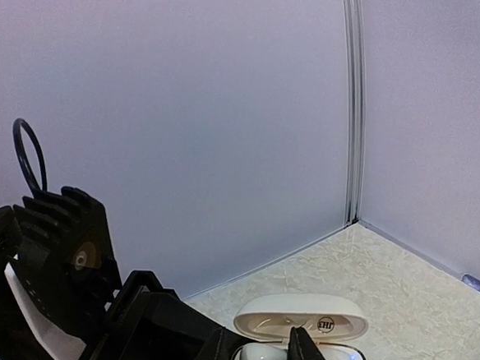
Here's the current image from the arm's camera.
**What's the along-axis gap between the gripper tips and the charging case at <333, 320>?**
About 0.2 in

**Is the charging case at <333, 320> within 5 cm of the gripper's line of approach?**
Yes

